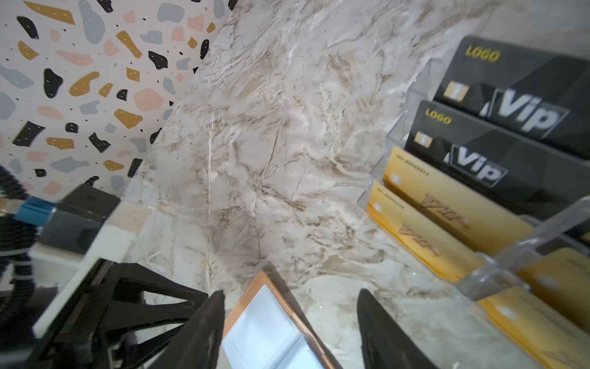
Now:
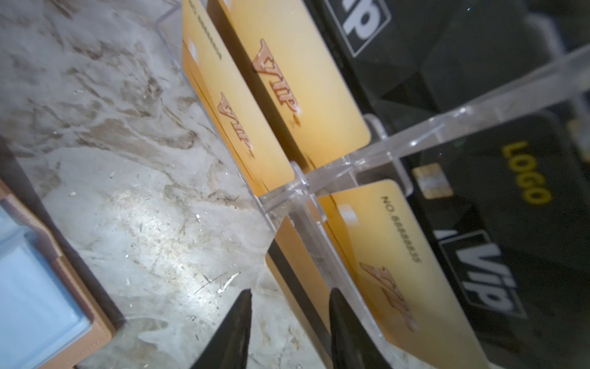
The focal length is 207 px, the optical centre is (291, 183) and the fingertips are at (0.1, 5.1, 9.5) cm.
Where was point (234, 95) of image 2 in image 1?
[415, 222]
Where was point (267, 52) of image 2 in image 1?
[431, 198]
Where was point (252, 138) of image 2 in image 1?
[435, 244]
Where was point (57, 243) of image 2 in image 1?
[319, 344]
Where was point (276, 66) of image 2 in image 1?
[441, 203]
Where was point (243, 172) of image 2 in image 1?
[430, 268]
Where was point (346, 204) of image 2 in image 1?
[539, 273]
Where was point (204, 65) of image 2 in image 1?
[385, 212]
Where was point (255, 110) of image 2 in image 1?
[435, 227]
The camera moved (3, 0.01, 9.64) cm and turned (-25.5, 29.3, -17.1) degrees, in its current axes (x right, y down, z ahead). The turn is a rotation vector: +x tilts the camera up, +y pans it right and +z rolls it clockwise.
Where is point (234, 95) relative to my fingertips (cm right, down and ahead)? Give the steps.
Same point in image 1: (415, 222)
Lens distortion: small
Without the rotation = (415, 222) rotated by (25.5, -29.3, 17.1) degrees = (295, 144)
Disparity in x = 295 − 234 = 61 px
Pixels from centre = 295 − 291 = 4 px
Depth = (focal length × move right − pixels from centre × move ahead) ÷ disparity = (207 × 3 − 4 × 9.64) ÷ 61 = (621 − 38.56) ÷ 61 = 582.44 ÷ 61 = 9.5 cm
Right of the camera ≈ -2.6 cm
Down from the camera ≈ -3.8 cm
From the fingertips = (right, down, depth) − fingertips = (-2.6, -3.8, 9.5) − (0.1, 5.1, 9.5) = (-2.7, -8.9, 0.0) cm
Between the fingers? no
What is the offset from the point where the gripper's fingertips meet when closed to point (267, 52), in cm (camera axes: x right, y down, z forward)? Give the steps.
Same point in image 1: (431, 198)
Lens distortion: small, but non-square pixels can throw off triangulation
Estimated depth ≈ 7.8 cm
Right of the camera ≈ -0.9 cm
Down from the camera ≈ -4.6 cm
From the fingertips = (right, down, depth) − fingertips = (-0.9, -4.6, 7.8) − (0.1, 5.1, 9.5) = (-1.0, -9.7, -1.7) cm
Between the fingers? no
